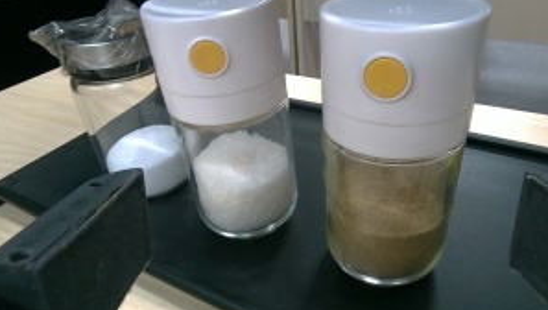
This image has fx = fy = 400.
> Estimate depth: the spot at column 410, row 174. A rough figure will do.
0.15 meters
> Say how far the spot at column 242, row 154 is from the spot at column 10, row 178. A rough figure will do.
0.21 meters
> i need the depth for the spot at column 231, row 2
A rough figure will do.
0.17 meters
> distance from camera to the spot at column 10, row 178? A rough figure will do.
0.30 meters
